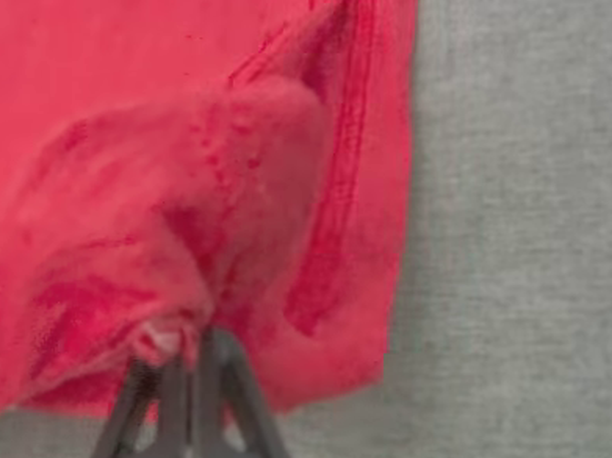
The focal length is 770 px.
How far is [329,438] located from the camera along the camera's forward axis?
16.0cm

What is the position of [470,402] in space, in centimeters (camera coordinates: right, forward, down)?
(3.2, 15.9, 3.5)

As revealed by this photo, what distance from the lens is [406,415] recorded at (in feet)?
0.523

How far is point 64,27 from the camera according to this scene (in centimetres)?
23.1

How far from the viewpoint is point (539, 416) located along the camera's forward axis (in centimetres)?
15.5

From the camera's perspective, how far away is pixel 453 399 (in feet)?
0.522

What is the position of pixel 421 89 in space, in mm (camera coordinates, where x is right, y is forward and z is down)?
(26, 194, -33)

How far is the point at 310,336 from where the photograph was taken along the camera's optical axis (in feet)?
0.531

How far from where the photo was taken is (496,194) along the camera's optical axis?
0.177 m

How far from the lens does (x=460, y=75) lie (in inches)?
7.63

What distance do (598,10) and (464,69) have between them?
3.3 centimetres

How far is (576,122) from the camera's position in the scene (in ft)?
0.597

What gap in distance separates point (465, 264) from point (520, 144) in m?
0.031

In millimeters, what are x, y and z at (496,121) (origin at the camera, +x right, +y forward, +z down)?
(42, 186, -24)
